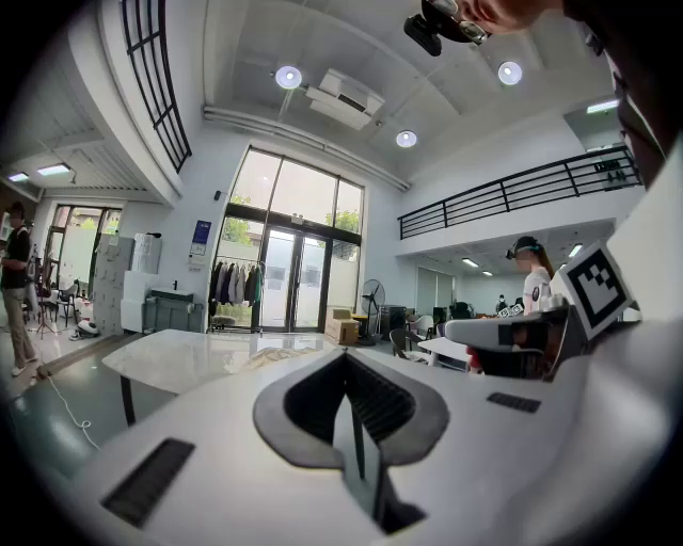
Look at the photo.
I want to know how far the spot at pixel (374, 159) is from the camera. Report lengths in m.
About 4.31 meters from the camera.
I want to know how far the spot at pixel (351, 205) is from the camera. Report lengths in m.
About 4.48 meters from the camera.
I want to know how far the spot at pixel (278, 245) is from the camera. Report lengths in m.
About 3.45 meters from the camera.
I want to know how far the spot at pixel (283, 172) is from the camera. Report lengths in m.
About 3.55 meters from the camera.
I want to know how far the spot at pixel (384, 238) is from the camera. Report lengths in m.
About 4.55 meters from the camera.
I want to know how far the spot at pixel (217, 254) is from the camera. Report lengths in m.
About 2.77 meters from the camera.
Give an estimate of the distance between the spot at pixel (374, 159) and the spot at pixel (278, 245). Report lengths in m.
I'd say 3.85 meters.
